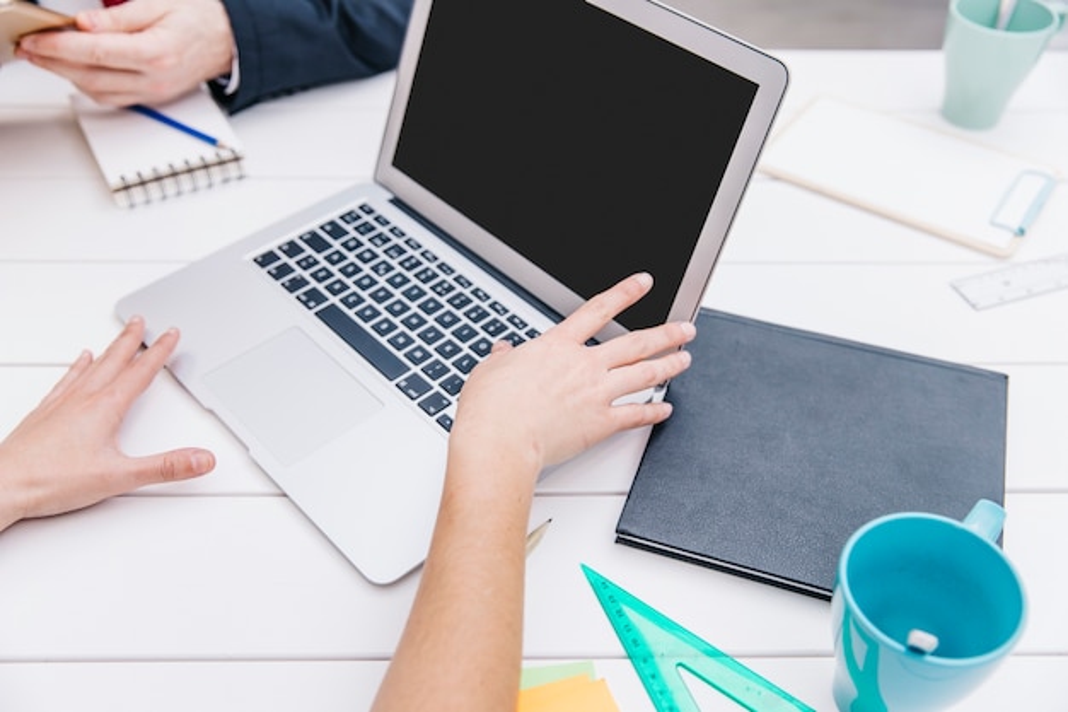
> will need to grip the pencil @ (178, 125), how wide is it
Tell me briefly.
Something like 7 mm.
> From where this photo was taken, how far away is the pencil @ (178, 125)? Tell me briefly.
It's roughly 1310 mm from the lens.
> Depth to the laptop trackpad @ (290, 395), please. Tell me briefly.
Looks like 1106 mm.
> How wide should I open the fingers to get around the laptop trackpad @ (290, 395)? Tell me briefly.
About 90 mm.
> From this vantage point, how far off is the laptop keyboard @ (396, 306)? Tell me briefly.
Somewhere near 1160 mm.
